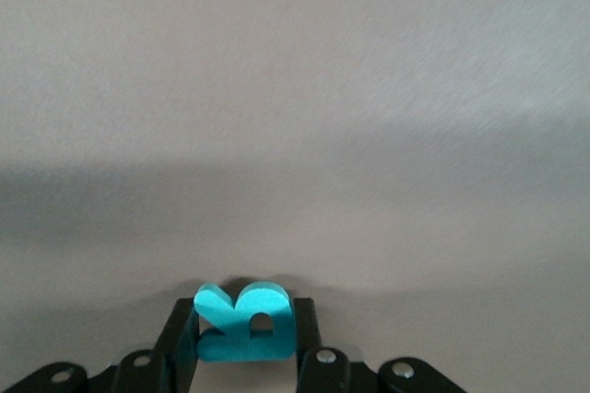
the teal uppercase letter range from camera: 0.145 m
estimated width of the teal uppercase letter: 0.028 m
